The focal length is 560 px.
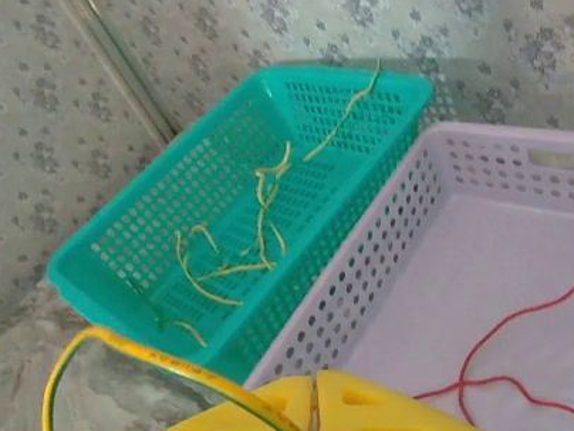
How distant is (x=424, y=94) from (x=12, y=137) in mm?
553

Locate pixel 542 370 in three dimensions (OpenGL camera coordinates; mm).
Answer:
(180, -109, -388)

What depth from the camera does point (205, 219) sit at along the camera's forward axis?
2.126 feet

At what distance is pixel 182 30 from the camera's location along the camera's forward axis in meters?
0.74

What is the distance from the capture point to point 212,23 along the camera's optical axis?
699 mm

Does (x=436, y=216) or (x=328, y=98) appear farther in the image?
(x=328, y=98)

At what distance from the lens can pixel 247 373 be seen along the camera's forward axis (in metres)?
0.43

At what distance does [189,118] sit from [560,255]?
2.029ft

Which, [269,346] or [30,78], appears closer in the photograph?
[269,346]

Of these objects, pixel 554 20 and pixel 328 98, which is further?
pixel 328 98

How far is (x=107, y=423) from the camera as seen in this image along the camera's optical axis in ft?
1.72

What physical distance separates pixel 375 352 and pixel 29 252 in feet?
1.80

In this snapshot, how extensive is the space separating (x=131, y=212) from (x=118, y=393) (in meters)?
0.18

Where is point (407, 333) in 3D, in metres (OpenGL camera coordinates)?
(0.099, -0.096, -0.456)

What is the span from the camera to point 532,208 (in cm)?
49.0

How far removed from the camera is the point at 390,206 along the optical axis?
18.57 inches

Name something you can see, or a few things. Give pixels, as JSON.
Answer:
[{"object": "yellow cable", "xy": [171, 366]}, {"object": "teal basket", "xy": [320, 157]}]

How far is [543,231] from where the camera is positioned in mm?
469
